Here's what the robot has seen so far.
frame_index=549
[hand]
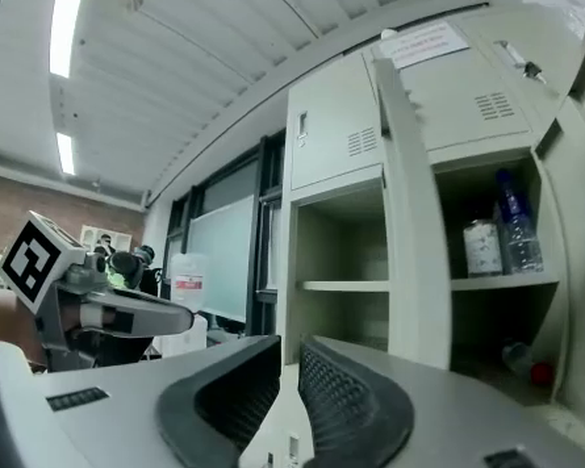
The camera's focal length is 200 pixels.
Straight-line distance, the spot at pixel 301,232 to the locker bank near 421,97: 434 mm.
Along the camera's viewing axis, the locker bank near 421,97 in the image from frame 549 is 343 mm out.
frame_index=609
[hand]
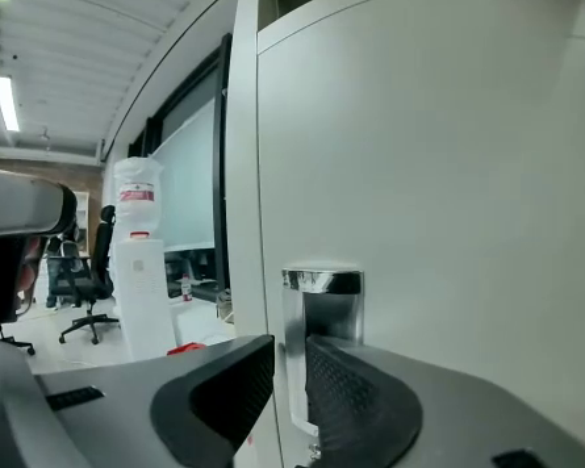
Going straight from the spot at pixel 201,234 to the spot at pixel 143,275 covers 602 mm.
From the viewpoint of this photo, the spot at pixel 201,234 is 1476 mm away.
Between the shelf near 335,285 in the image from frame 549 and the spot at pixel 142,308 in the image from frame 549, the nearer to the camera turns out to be the spot at pixel 142,308 in the image from frame 549.
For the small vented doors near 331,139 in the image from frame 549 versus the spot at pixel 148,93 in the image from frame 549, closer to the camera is the small vented doors near 331,139 in the image from frame 549.
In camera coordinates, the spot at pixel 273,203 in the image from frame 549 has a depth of 1682 mm.
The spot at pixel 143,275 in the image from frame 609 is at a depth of 925 mm.
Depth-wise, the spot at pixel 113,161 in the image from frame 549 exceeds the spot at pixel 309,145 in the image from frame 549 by 2000 mm.
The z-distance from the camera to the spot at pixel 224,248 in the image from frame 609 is 1211 mm.
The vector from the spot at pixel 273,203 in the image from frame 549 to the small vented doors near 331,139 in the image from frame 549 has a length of 1234 mm.
